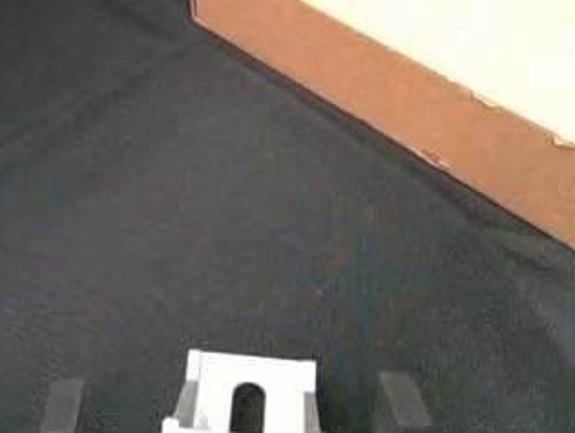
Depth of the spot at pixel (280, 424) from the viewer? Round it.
I'd say 18 centimeters.
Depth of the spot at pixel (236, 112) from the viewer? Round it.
I'd say 27 centimeters.
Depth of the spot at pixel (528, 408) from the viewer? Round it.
I'd say 21 centimeters.
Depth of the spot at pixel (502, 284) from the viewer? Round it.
I'd say 23 centimeters.
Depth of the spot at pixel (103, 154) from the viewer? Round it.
I'd say 25 centimeters.
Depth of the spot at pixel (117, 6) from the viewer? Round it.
I'd say 30 centimeters.
